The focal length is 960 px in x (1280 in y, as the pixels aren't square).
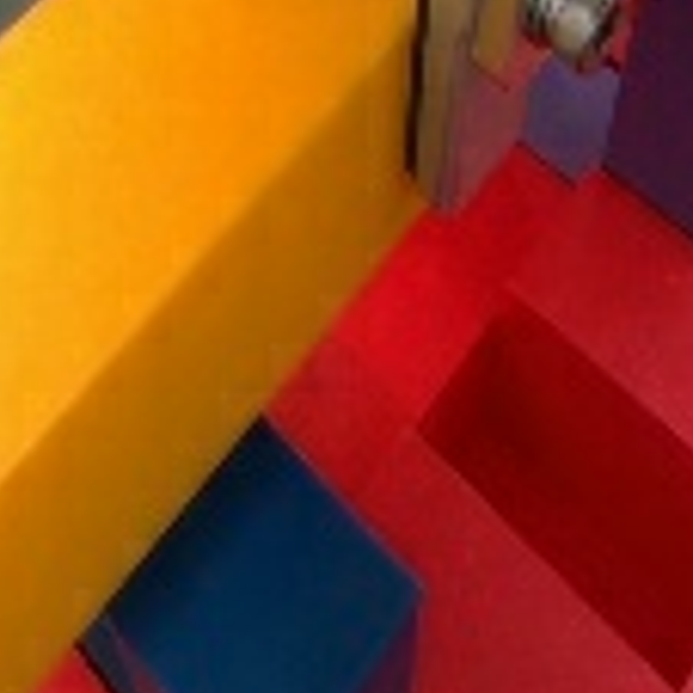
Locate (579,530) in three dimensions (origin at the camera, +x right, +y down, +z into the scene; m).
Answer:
(0.056, 0.033, 0.235)

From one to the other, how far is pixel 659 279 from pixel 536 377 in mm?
31

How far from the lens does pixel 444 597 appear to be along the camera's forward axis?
18.3 cm

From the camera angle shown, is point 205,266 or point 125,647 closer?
point 205,266

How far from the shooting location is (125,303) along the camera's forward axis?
101 mm

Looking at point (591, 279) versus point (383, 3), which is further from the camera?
point (591, 279)

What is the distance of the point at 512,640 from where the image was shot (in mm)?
180

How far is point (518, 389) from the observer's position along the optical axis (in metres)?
0.228

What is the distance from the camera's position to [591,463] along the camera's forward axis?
223mm

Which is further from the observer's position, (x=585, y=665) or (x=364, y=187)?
(x=585, y=665)

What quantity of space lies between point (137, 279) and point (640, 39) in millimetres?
130

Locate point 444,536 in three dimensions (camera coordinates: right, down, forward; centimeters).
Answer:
(1.9, 2.7, 18.8)

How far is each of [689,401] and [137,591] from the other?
0.121 m

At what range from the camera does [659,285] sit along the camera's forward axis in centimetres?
21.0

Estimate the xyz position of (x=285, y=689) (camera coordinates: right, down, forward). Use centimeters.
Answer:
(-0.8, 3.2, 12.3)

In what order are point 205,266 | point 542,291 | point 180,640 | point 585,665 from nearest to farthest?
1. point 205,266
2. point 180,640
3. point 585,665
4. point 542,291

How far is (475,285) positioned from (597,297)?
0.028m

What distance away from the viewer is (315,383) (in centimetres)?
21.3

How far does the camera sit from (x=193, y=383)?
4.51 inches

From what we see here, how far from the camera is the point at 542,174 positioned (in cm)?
23.5

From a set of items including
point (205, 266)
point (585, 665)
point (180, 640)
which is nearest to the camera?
point (205, 266)

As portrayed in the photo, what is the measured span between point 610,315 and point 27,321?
0.458 ft
